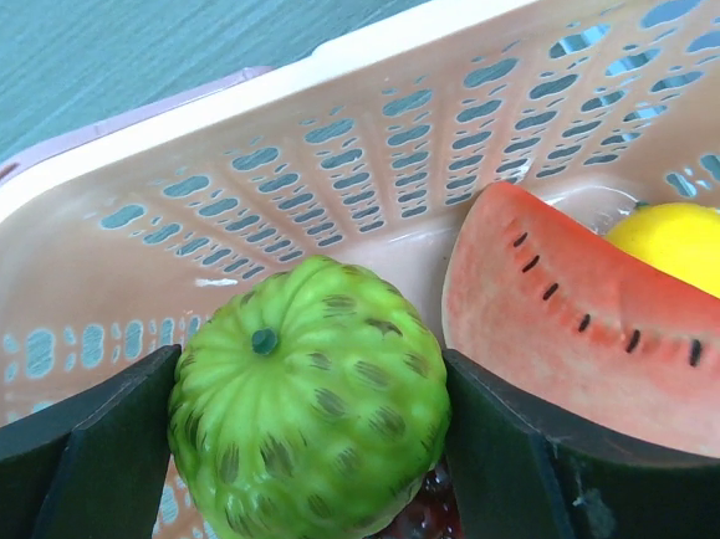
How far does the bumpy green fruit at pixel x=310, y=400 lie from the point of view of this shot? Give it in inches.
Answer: It's roughly 4.2 inches from the lens.
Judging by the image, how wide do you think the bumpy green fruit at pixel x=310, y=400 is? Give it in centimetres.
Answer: Around 7.0 centimetres, I'd say.
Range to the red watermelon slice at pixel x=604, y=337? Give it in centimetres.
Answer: It's roughly 16.6 centimetres from the lens.
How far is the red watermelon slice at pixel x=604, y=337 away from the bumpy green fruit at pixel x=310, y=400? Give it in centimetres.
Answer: Approximately 11.7 centimetres.
